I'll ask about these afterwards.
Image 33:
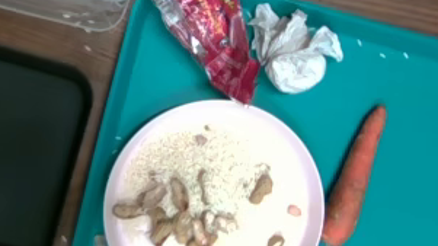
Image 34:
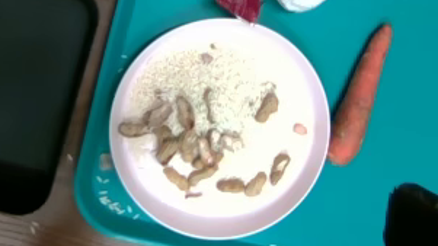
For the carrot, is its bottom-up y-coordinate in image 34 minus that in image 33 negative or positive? positive
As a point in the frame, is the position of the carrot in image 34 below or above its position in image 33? above
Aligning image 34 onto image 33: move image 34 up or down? down
